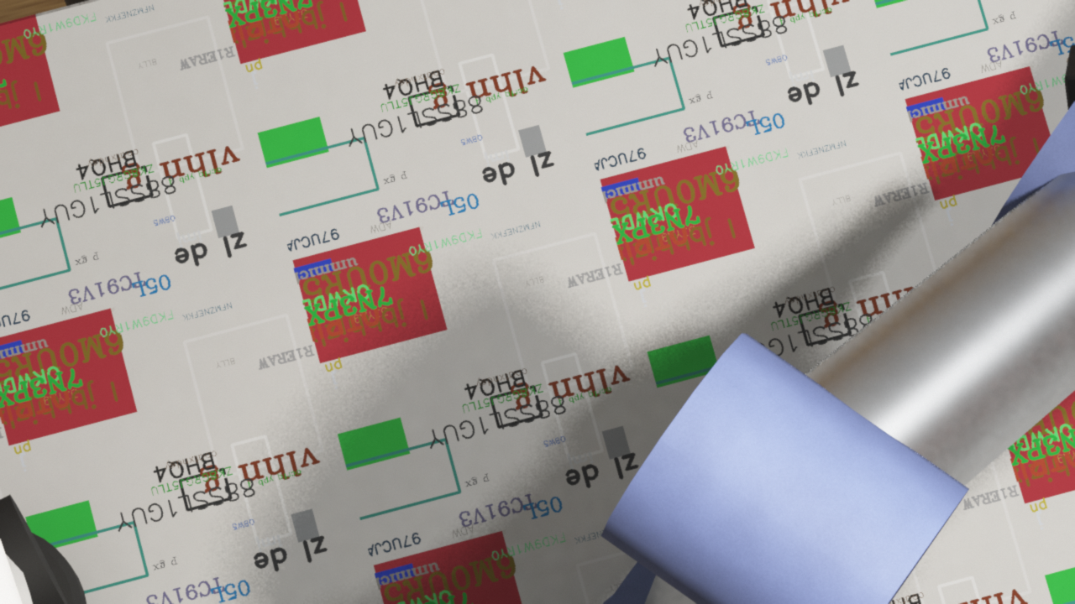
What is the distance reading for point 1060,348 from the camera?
5.714 ft

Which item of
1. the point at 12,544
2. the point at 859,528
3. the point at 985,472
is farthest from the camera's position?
the point at 985,472

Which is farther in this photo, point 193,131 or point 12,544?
point 193,131

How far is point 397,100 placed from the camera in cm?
217.2

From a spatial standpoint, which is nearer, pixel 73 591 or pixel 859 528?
pixel 859 528

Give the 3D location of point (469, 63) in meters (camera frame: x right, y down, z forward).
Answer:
(-0.035, -0.121, 2.176)

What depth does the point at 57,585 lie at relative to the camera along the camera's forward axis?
2017 mm

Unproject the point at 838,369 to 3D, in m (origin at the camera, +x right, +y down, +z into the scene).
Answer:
(0.118, 0.027, 1.686)

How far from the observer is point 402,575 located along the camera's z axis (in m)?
2.125

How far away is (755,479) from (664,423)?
52.3 centimetres

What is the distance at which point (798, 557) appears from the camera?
161.6cm

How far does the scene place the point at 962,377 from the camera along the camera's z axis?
1696 millimetres

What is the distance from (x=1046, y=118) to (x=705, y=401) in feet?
1.953

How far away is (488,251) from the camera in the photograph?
2.157m

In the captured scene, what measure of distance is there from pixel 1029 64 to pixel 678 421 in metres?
0.611

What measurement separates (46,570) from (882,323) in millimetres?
466

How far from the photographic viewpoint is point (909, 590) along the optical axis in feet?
6.968

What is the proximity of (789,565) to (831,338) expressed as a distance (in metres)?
0.540

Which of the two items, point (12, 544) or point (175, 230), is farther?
point (175, 230)

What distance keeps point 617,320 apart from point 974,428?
1.556 ft

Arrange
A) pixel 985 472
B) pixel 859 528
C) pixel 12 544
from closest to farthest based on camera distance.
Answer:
pixel 859 528
pixel 12 544
pixel 985 472

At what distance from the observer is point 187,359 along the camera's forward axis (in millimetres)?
2146

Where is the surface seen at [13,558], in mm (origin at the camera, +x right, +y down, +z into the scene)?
(-242, 118, 1980)
